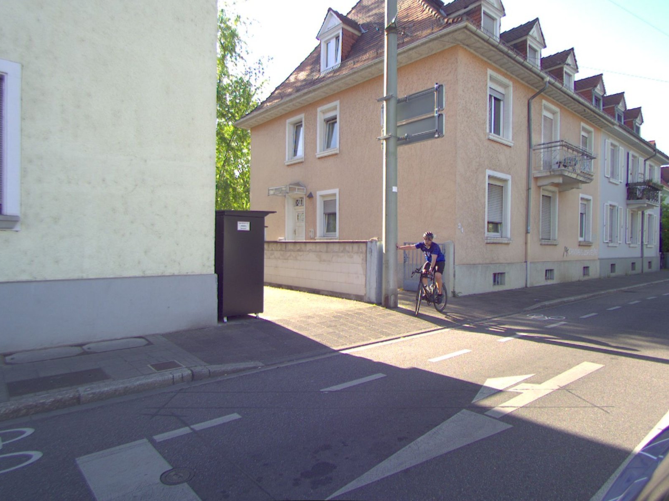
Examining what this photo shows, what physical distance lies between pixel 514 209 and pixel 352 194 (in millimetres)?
5665

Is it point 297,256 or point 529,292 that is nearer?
point 297,256

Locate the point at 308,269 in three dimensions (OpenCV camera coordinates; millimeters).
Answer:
(-754, 535, 11910)

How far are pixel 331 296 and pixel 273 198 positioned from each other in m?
9.76

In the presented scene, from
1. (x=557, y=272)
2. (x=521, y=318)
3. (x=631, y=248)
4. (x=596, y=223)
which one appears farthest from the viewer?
(x=631, y=248)

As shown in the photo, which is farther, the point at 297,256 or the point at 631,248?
the point at 631,248

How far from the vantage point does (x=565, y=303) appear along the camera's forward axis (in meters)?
11.8

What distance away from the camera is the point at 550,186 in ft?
55.2

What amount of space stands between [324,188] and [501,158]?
6527 millimetres

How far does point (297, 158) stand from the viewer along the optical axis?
17.8m

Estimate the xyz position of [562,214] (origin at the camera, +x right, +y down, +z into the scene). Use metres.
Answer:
(9.36, -1.42, 17.46)

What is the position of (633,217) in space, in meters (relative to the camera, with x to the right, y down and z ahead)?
(16.97, -1.81, 24.30)

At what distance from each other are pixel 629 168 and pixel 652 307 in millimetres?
16307

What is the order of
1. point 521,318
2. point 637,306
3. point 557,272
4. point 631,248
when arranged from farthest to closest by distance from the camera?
point 631,248, point 557,272, point 637,306, point 521,318

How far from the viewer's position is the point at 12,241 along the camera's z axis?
524cm

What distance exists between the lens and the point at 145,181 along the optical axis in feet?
20.9

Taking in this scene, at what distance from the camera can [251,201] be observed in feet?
68.3

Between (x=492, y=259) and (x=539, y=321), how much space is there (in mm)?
5086

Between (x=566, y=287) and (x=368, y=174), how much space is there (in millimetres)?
7905

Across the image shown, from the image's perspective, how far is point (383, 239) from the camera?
9979 mm

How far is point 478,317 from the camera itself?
9253mm

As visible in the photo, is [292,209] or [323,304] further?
[292,209]

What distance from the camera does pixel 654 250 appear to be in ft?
91.9
